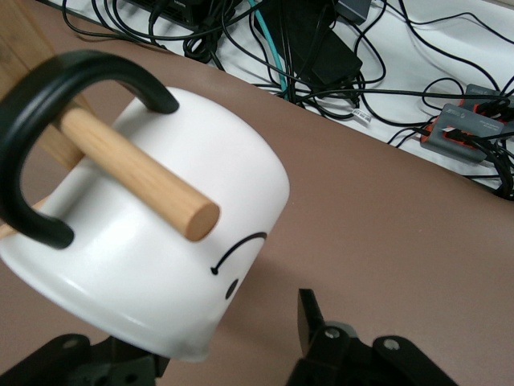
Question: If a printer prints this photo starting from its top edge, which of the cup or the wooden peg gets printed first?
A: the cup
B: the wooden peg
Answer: B: the wooden peg

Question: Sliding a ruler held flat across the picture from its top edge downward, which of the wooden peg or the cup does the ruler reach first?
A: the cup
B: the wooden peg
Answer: B: the wooden peg

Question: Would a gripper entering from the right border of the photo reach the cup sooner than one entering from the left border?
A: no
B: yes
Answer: A: no

